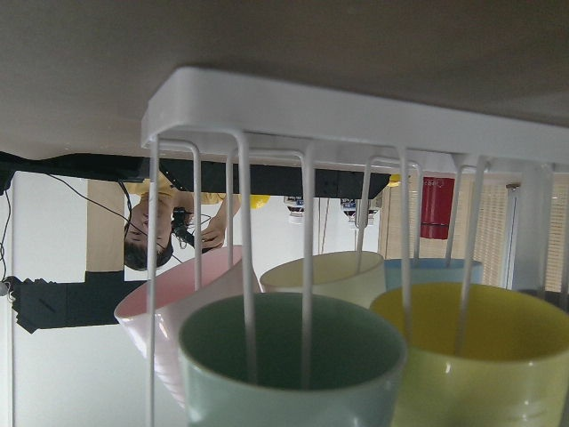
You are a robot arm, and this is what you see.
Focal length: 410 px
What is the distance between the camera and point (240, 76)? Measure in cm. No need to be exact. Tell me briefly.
Maybe 11 cm.
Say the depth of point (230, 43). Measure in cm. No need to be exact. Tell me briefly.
Roughly 9 cm from the viewpoint.
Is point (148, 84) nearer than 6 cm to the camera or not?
no
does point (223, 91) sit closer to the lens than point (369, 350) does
yes
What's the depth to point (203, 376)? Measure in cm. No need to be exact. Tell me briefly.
About 11 cm from the camera.
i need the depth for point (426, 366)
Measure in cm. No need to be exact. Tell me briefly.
Close to 14 cm.
